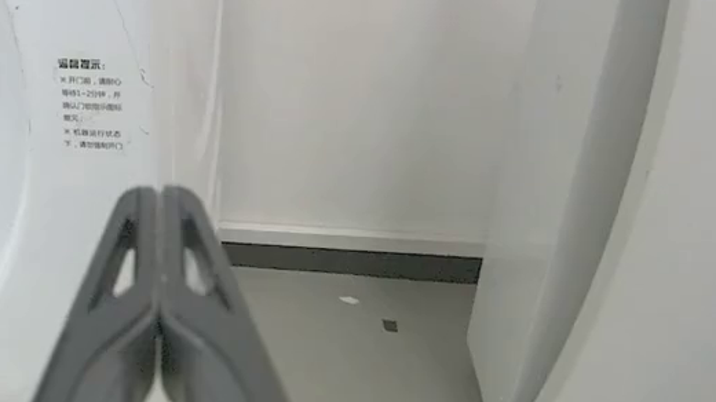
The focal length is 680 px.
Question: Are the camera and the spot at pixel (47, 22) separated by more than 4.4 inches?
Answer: Yes.

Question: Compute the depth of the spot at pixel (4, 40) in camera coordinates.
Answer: 11.7 inches.

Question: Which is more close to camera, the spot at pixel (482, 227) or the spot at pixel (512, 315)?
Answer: The spot at pixel (512, 315).

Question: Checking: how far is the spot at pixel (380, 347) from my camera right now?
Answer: 35.0 inches.

